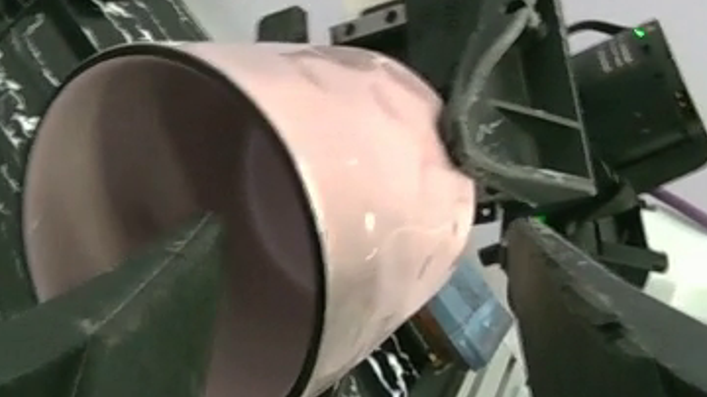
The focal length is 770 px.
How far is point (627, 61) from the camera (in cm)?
33.3
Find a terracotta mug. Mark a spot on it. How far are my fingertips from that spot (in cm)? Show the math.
Where the fingertips would meet: at (366, 236), depth ≈ 14.9 cm
Terracotta mug: at (309, 148), depth ≈ 14.9 cm
Ahead = object depth − fingertip depth = 14.9 − 14.9 = 0.0 cm
Right of the fingertips ≈ -1.1 cm
Down from the fingertips ≈ -1.7 cm
Total distance = √(ahead² + right² + down²) = √(0.0² + (-1.1)² + (-1.7)²) = 2.0 cm
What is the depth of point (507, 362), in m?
0.84
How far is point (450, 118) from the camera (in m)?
0.20
